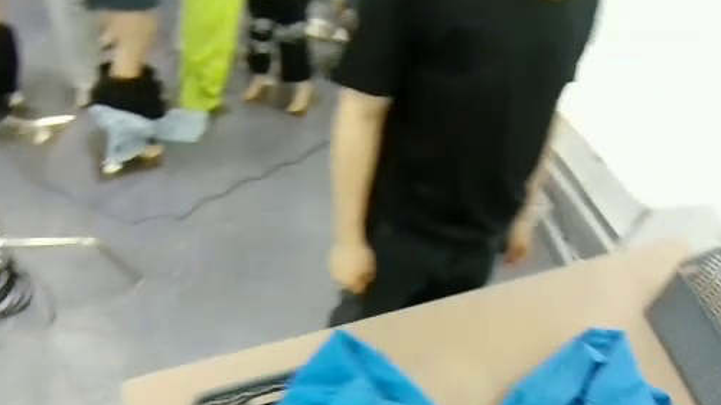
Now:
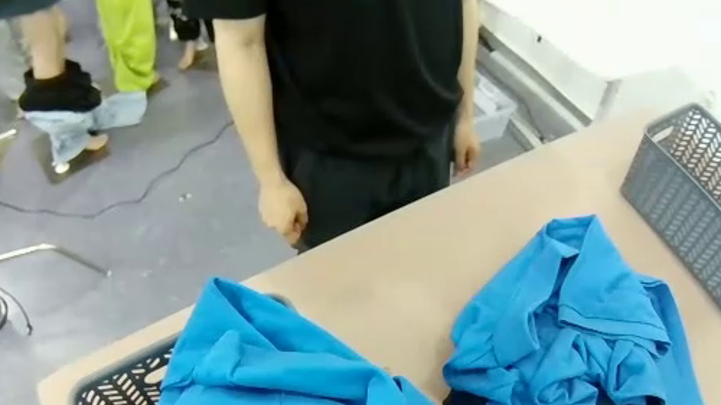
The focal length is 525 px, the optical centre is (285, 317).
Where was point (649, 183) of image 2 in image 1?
[670, 310]
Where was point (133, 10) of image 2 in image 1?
[219, 32]
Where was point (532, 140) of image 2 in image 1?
[557, 241]
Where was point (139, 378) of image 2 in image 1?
[246, 399]
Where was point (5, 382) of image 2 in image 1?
[18, 363]
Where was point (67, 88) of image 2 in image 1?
[141, 92]
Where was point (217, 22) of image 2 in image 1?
[349, 90]
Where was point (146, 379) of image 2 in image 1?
[249, 402]
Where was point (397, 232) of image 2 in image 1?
[460, 313]
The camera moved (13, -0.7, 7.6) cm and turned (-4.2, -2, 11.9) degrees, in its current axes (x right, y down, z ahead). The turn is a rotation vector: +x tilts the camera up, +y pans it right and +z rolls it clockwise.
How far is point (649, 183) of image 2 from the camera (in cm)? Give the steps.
Match in image 1: (670, 310)
Lens distortion: too large to triangulate
Depth ≈ 62.4 cm
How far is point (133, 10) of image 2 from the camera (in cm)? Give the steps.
Match in image 1: (219, 32)
Lens distortion: too large to triangulate
Depth ≈ 182.2 cm
